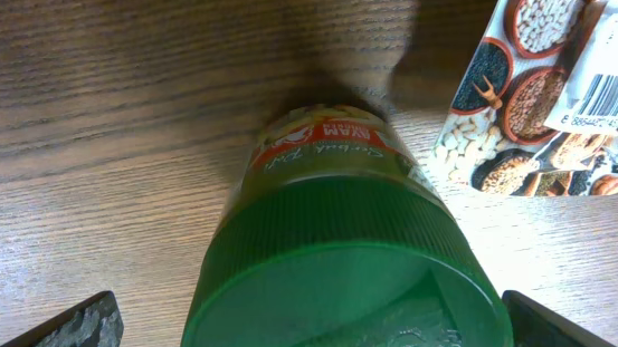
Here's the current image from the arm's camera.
Question: I need the depth offset of the spot at pixel (134, 254) relative to the spot at pixel (506, 123), please.
Options: 6 cm | 11 cm | 3 cm
Answer: 6 cm

Question: From the camera's point of view, is the spot at pixel (282, 277) more than 10 cm away?
Options: No | Yes
Answer: No

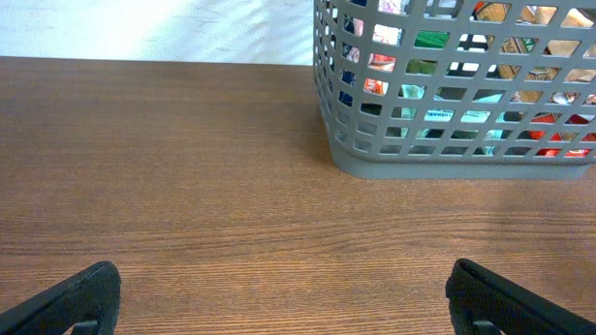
Question: I need the depth offset of the spot at pixel (25, 185) relative to the spot at pixel (19, 261), please.
Options: 18 cm | 4 cm | 11 cm | 6 cm
Answer: 6 cm

Question: From the camera's point of view, is the spot at pixel (249, 87) more than 25 cm away?
Options: Yes | No
Answer: Yes

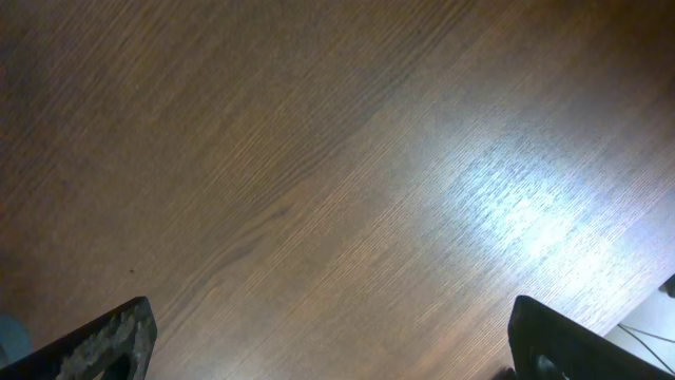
Question: From the camera's point of view, is the spot at pixel (194, 183) more than 70 cm away?
Options: No | Yes
Answer: No

